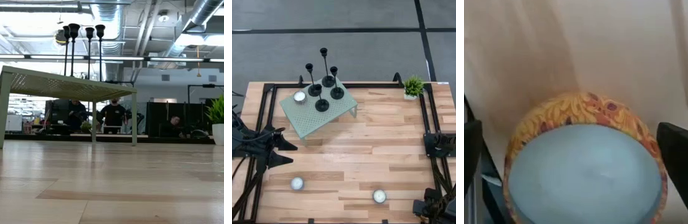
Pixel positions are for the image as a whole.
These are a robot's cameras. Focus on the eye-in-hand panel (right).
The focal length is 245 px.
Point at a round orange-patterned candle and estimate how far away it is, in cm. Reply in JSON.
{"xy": [584, 160], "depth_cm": 9.3}
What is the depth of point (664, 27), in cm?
9.8
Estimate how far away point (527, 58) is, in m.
0.106
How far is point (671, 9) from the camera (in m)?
0.096
